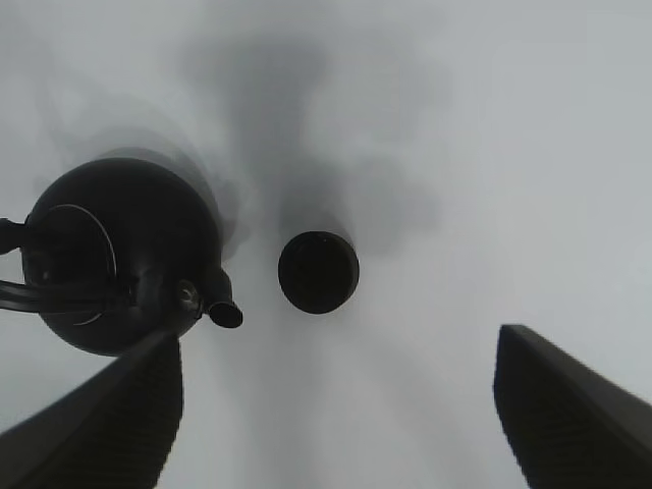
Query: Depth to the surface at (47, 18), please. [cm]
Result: 39.7 centimetres
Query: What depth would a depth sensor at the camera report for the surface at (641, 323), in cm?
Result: 26.5 centimetres
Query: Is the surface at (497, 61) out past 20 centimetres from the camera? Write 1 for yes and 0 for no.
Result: 1
